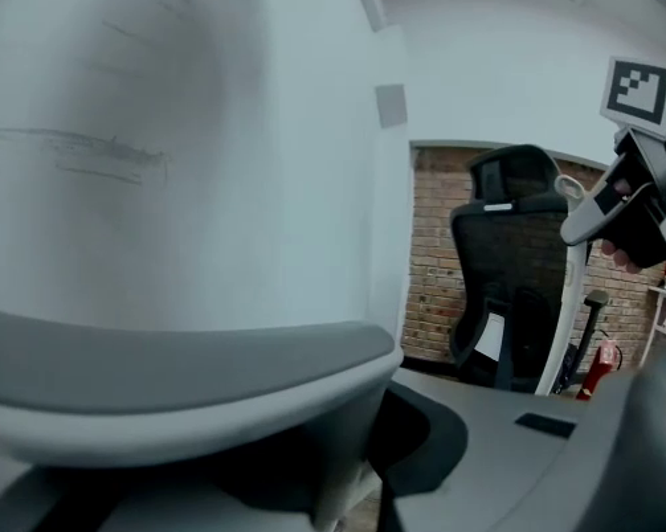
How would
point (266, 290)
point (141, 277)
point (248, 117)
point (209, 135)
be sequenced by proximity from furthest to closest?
point (266, 290) > point (248, 117) > point (209, 135) > point (141, 277)

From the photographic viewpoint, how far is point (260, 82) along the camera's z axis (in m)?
0.217

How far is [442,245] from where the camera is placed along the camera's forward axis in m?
1.112

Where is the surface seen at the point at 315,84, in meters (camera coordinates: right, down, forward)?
(-0.035, -0.403, 0.349)

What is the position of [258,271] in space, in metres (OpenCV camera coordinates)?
(-0.109, 0.009, 0.281)

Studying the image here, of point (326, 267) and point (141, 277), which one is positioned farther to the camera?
point (326, 267)

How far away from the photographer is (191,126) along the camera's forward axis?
152 millimetres

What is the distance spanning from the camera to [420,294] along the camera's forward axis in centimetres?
119.3

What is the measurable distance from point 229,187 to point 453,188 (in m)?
1.239

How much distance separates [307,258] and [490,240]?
619 millimetres

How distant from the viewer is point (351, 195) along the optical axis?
2.076ft

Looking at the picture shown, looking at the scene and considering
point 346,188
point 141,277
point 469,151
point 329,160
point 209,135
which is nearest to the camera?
point 141,277

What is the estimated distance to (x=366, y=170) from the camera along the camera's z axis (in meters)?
0.767

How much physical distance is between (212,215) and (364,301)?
0.853 m

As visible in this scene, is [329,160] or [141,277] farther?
[329,160]

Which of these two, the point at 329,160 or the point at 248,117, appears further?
the point at 329,160

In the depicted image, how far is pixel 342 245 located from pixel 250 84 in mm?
458

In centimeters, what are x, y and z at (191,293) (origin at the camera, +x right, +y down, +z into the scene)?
(-15.1, 2.9, 18.4)

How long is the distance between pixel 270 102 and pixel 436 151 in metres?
1.172

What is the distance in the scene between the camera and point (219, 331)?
0.725 ft

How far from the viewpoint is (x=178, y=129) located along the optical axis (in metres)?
0.140

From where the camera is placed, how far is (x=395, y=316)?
42.26 inches

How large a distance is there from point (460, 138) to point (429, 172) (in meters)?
0.272
